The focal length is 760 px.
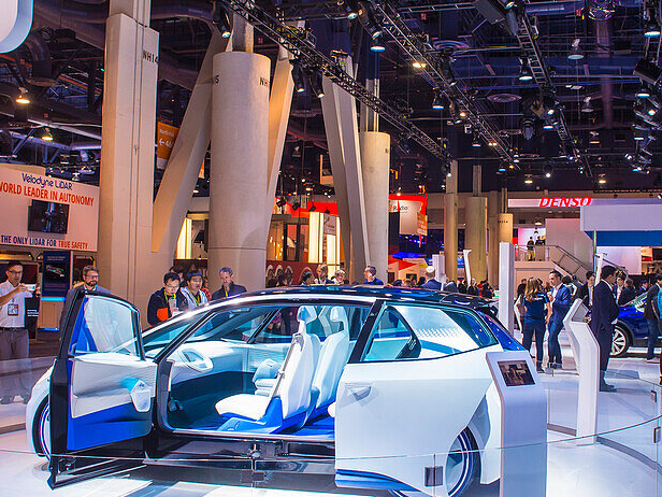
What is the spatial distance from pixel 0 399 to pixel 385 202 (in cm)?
1360

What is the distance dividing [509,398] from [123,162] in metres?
9.48

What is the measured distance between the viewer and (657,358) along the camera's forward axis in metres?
12.9

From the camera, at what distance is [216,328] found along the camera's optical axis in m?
6.36

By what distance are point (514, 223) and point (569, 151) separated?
1307 cm

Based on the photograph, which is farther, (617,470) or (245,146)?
(245,146)

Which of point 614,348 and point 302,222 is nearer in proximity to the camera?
point 614,348

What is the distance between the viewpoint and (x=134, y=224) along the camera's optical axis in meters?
12.6

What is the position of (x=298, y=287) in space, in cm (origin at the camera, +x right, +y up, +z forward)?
(-21, -26, 515)

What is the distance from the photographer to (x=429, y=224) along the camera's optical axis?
37.3m

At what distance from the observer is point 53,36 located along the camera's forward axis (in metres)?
18.9

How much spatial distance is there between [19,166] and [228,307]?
12.9 metres

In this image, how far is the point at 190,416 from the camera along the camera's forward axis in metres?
5.37

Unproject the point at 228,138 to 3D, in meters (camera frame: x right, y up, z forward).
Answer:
(-1.79, 1.96, 13.82)

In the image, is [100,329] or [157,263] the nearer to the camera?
[100,329]

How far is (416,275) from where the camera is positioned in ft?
57.5

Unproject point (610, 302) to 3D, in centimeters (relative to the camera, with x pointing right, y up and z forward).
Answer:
(337, -65, 884)

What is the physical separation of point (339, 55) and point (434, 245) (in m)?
13.7

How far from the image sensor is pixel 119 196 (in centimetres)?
1200

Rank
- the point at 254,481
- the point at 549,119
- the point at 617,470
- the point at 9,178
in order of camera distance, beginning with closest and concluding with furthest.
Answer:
the point at 254,481 < the point at 617,470 < the point at 9,178 < the point at 549,119

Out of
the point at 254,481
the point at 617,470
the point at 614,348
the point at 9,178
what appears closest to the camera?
the point at 254,481

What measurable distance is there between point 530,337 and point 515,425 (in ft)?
26.5

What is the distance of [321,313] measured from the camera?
21.8ft
